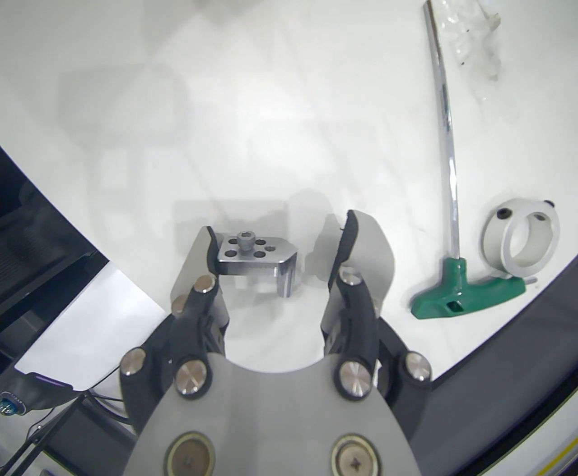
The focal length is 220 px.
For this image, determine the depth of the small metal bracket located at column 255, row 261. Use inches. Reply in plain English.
The small metal bracket located at column 255, row 261 lies at roughly 3.9 in from the camera.
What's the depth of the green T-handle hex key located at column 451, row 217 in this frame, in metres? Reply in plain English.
Measured from the camera, the green T-handle hex key located at column 451, row 217 is 0.131 m away.
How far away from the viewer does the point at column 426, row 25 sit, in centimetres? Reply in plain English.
The camera is separated from the point at column 426, row 25 by 10.8 cm.
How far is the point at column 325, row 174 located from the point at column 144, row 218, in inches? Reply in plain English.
The distance of the point at column 325, row 174 from the point at column 144, row 218 is about 4.2 in.
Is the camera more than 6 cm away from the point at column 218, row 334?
Yes.
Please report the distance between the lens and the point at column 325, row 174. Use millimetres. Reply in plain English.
Seen from the camera, the point at column 325, row 174 lies at a depth of 123 mm.
